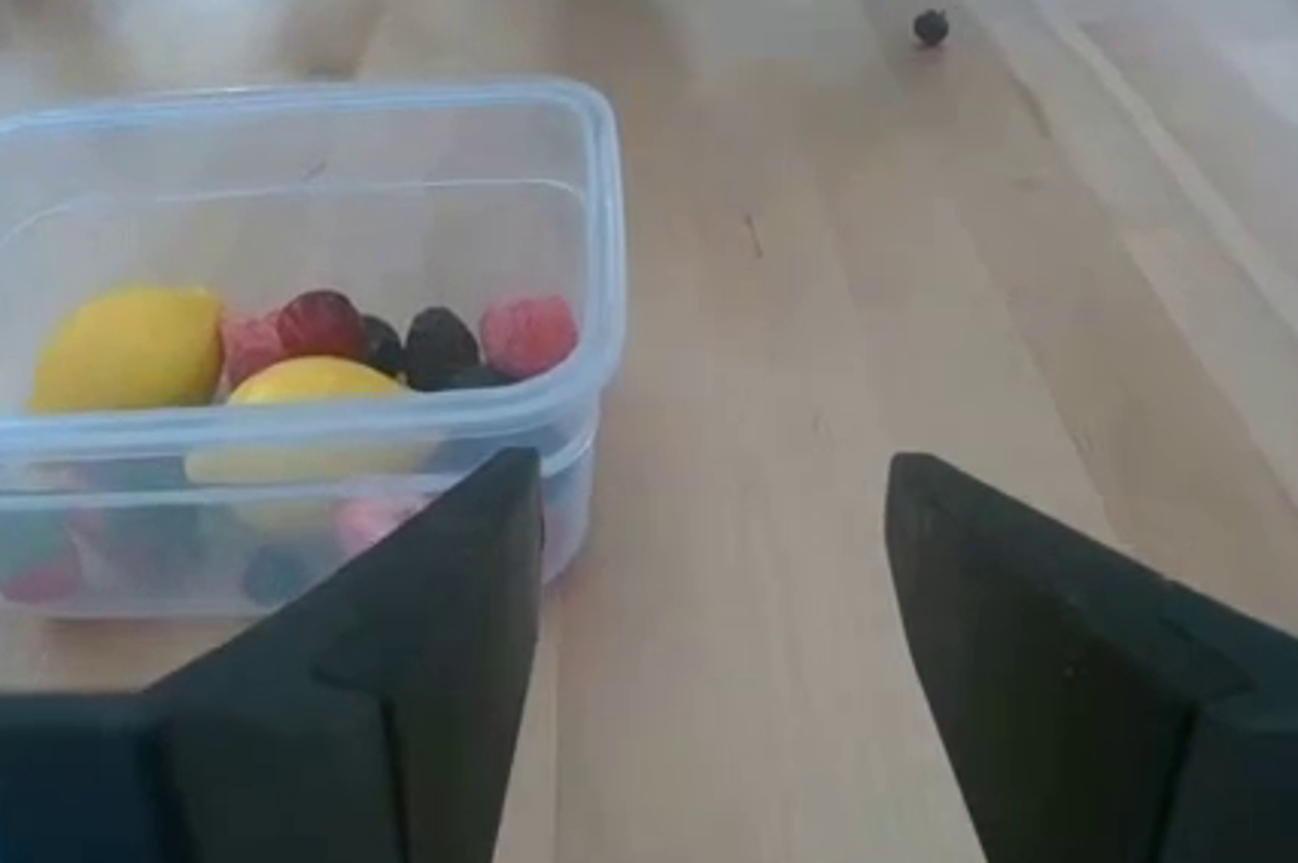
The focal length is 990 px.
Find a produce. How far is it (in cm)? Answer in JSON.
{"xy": [445, 350], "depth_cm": 26.9}
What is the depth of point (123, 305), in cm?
26.7
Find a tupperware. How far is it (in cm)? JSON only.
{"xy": [417, 195], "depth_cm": 26.6}
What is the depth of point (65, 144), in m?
0.25
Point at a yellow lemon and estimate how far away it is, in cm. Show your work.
Pixel: (135, 350)
Edge pixels: (41, 349), (220, 349)
Size in pixels = 220 - 41 = 179 px
Physical size ≈ 4.5 cm
Depth = focal length * physical size / size in pixels = 990 * 4.5 / 179 = 24.9 cm
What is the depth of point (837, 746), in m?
0.20
